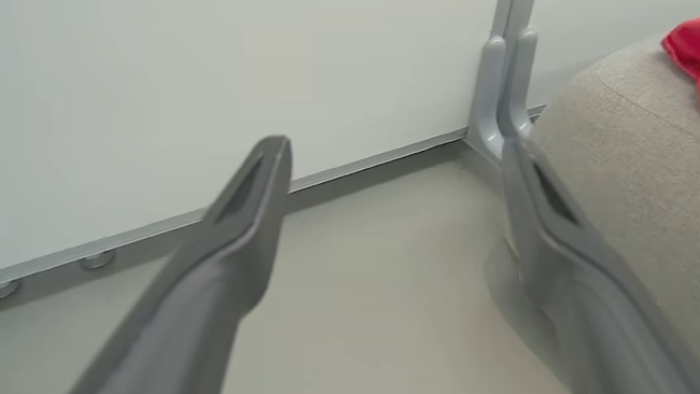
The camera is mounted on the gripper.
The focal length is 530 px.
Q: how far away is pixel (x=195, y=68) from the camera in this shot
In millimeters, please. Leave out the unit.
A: 535
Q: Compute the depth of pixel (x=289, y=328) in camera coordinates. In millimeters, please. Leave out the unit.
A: 632
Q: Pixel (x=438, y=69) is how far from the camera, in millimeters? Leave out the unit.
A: 711
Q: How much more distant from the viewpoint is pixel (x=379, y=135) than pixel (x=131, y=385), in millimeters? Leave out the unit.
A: 670
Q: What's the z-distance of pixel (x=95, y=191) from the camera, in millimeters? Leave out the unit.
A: 566
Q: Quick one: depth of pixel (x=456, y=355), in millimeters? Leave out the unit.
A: 613
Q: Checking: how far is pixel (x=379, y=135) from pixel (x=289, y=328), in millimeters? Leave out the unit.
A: 281
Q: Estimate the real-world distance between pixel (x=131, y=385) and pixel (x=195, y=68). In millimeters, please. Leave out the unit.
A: 514
